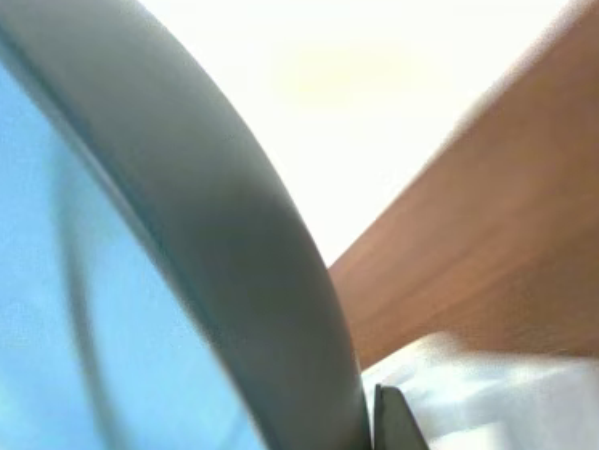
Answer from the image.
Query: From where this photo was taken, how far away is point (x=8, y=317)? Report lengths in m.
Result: The depth is 0.148 m.
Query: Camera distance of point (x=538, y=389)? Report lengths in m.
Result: It's roughly 0.374 m from the lens.
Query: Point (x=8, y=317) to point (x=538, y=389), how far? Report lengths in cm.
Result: 35.7 cm or so.
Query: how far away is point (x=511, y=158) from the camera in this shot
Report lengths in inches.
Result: About 16.7 in.
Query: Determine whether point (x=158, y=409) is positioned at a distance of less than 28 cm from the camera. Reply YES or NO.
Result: YES
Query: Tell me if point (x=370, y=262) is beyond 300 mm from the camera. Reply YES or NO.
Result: YES
